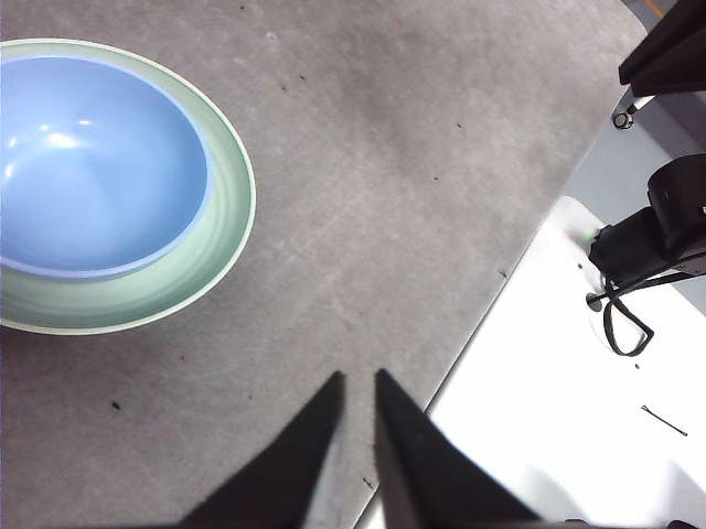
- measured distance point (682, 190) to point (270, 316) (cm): 34.1
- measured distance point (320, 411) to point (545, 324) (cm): 38.9
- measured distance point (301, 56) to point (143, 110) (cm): 18.2
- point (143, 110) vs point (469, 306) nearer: point (143, 110)
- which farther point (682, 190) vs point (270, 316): point (682, 190)
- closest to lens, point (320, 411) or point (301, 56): point (320, 411)
